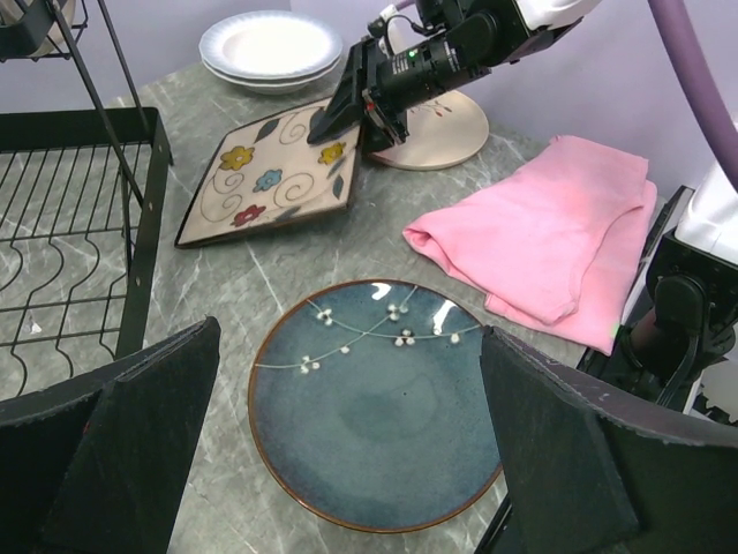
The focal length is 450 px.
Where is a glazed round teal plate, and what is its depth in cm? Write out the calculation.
Position in the image: (370, 420)
Opposite edges: (352, 282), (388, 533)
Size in pixels = √((388 - 352)² + (533 - 282)²) = 254 px
Actual size ≈ 20.9 cm
Depth = focal length · actual size / size in pixels = 450 · 20.9 / 254 = 37.0 cm
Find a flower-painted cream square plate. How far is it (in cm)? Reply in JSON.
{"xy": [268, 179], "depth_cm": 50.0}
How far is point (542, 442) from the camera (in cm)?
9.7
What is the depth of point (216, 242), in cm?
49.1
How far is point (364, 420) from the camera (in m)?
0.363
